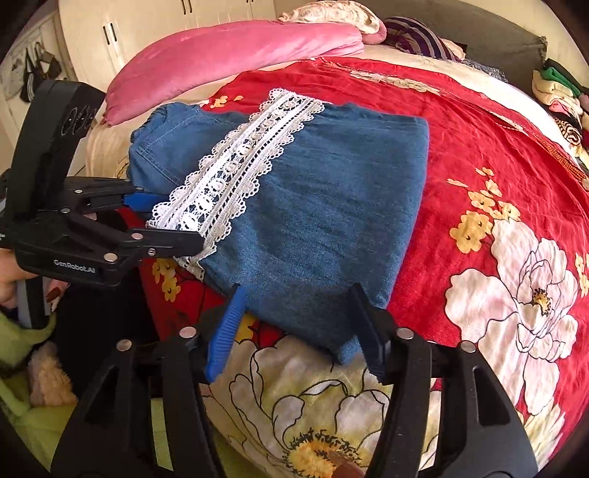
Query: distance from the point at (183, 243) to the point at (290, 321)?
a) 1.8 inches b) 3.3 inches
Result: b) 3.3 inches
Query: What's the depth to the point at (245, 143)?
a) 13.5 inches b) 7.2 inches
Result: b) 7.2 inches
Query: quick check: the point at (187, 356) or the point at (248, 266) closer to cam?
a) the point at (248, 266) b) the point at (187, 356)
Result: b) the point at (187, 356)
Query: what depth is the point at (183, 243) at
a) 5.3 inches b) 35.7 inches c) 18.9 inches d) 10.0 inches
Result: a) 5.3 inches
